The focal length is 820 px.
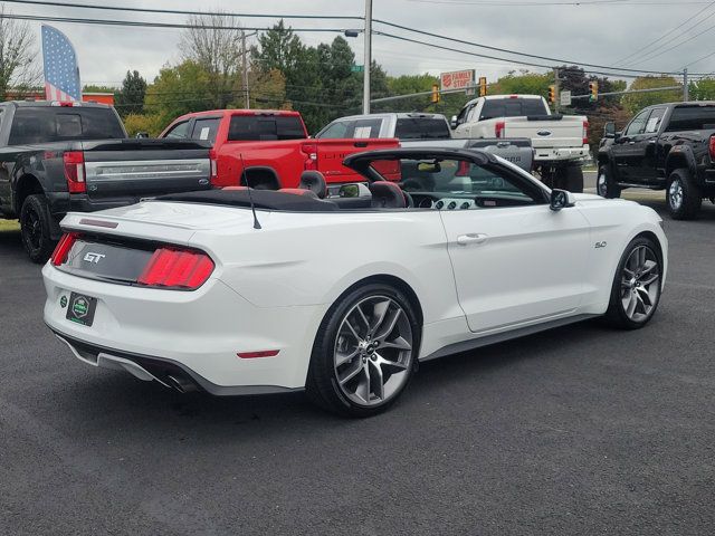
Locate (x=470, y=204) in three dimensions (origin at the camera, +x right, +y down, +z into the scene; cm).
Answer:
(76, -42, 554)

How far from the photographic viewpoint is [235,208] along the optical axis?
14.5 feet

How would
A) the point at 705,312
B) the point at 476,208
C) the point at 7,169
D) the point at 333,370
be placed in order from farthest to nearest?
the point at 7,169, the point at 705,312, the point at 476,208, the point at 333,370

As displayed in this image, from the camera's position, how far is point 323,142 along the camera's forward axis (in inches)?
484

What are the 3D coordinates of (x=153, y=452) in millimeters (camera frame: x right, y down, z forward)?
(-972, 881, 3918)

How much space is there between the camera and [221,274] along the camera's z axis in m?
3.79

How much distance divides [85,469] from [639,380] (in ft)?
10.6

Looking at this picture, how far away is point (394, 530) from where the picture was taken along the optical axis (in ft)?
10.2

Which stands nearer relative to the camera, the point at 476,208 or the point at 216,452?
the point at 216,452

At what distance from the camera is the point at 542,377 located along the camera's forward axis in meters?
5.08

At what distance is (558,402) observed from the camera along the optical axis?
461 cm

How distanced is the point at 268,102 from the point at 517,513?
243 feet

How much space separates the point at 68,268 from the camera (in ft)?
14.7

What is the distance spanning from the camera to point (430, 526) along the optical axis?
124 inches

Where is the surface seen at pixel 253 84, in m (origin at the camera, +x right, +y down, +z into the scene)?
(-9.08, -15.98, 71.50)

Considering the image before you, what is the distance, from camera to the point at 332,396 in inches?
165

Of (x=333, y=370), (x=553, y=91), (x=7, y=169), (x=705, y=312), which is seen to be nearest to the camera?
(x=333, y=370)

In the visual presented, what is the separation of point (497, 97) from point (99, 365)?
17395 millimetres

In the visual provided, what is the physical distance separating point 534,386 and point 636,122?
12264 millimetres

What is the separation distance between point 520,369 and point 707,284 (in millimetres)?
3905

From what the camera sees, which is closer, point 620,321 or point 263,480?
point 263,480

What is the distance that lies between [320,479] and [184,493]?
579mm

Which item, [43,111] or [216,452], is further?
[43,111]
